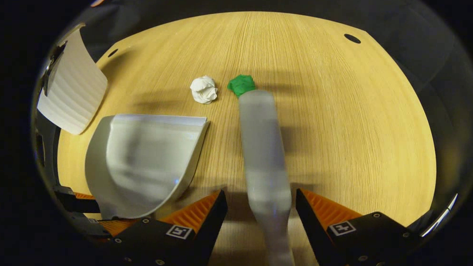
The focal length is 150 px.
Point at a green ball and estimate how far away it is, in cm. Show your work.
Location: (241, 84)
Endpoints: (230, 90), (253, 79)
Size in pixels = sqrt((253 - 230)**2 + (90 - 79)**2) = 25 px
Physical size ~ 3.4 cm
Depth = focal length * physical size / size in pixels = 150 * 3.4 / 25 = 20.4 cm
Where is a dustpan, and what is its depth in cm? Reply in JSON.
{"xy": [141, 161], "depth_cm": 15.9}
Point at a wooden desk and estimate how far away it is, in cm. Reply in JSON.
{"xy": [354, 118], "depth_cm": 18.9}
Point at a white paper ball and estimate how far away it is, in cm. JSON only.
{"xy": [203, 89], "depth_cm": 18.2}
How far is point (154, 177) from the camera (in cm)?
15.2
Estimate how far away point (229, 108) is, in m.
0.195
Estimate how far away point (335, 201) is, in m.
0.144
